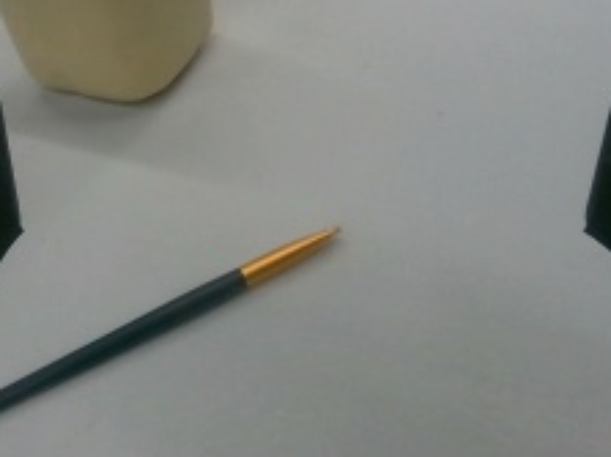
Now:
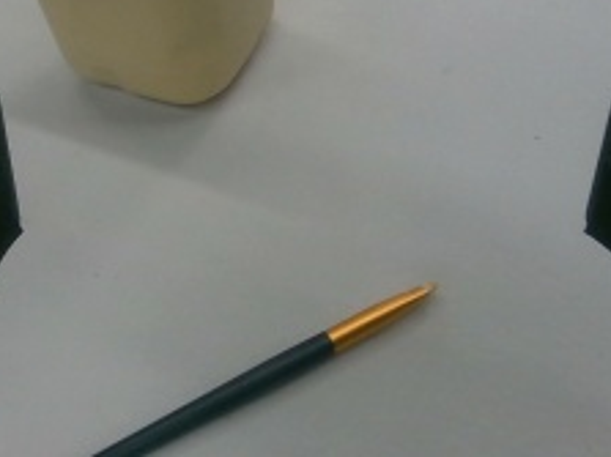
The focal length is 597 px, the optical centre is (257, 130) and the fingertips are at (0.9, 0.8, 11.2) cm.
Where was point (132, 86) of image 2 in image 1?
[84, 88]
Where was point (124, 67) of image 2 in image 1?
[75, 68]
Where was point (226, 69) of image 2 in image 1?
[167, 69]
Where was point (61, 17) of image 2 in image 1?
[20, 26]
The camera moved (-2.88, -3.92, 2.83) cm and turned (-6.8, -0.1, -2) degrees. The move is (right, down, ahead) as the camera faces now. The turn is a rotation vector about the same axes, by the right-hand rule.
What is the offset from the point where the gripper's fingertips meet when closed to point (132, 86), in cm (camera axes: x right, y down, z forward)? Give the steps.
Same point in image 1: (84, 88)
Lens distortion: small
With the camera's turn undone = (84, 88) rotated by (6.8, 0.1, 2) degrees = (85, 10)
Disparity in y = 10 - 86 = -76 px
Pixels from centre = 10 - 130 = -120 px
Depth = (focal length × move down - pixels from centre × move ahead) / disparity = (597 × (-3.92) - (-120) × 2.83) / (-76) = (-2340.24 - (-339.6)) / (-76) = -2000.64 / (-76) = 26.3 cm
Right of the camera = (x - centre x) × depth / focal length = (132 - 257) × 26.3 / 597 = -5.5 cm
Down from the camera = (y - centre y) × depth / focal length = (86 - 130) × 26.3 / 597 = -1.9 cm
Offset = (right, down, depth) - fingertips = (-5.5, -1.9, 26.3) - (0.9, 0.8, 11.2) = (-6.4, -2.7, 15.1) cm
Would closing now pinch that exact spot? no
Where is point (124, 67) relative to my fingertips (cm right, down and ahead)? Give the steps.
Same point in image 1: (75, 68)
Lens distortion: small
With the camera's turn undone = (75, 68) rotated by (6.8, 0.1, 2) degrees = (76, -11)
Disparity in y = -11 - 67 = -78 px
Pixels from centre = -11 - 130 = -141 px
Depth = (focal length × move down - pixels from centre × move ahead) / disparity = (597 × (-3.92) - (-141) × 2.83) / (-78) = (-2340.24 - (-399.03)) / (-78) = -1941.21 / (-78) = 24.9 cm
Right of the camera = (x - centre x) × depth / focal length = (124 - 257) × 24.9 / 597 = -5.5 cm
Down from the camera = (y - centre y) × depth / focal length = (67 - 130) × 24.9 / 597 = -2.6 cm
Offset = (right, down, depth) - fingertips = (-5.5, -2.6, 24.9) - (0.9, 0.8, 11.2) = (-6.4, -3.4, 13.7) cm
Would closing now pinch that exact spot? no
